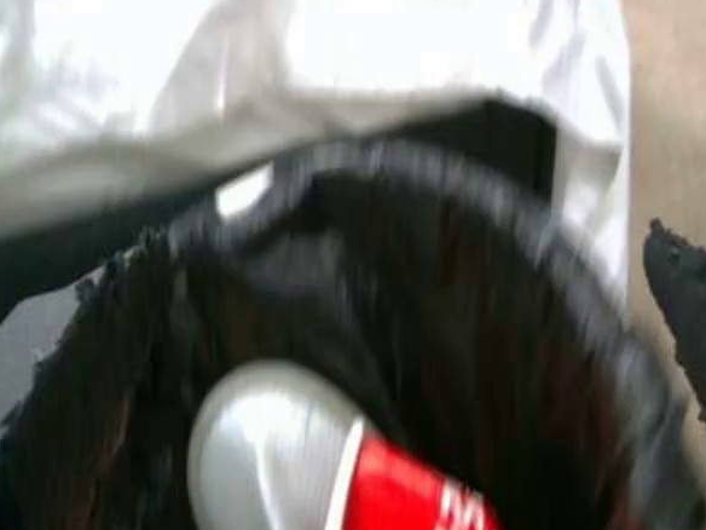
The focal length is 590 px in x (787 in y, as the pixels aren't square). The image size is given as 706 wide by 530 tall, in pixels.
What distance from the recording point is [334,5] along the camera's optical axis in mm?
409

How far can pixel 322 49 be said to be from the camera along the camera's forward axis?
0.419 m

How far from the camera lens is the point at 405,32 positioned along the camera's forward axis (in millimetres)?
417

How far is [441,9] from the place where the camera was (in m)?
0.410

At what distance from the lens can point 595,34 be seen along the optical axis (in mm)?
429

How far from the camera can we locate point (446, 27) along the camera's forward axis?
416 mm

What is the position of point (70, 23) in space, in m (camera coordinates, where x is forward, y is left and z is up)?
(0.367, 0.175, 0.113)

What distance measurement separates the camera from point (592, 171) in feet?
1.646

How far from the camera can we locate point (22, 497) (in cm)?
7.5

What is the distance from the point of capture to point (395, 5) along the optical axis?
1.343 ft

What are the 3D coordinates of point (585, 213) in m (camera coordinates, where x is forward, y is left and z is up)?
(0.516, -0.207, 0.034)
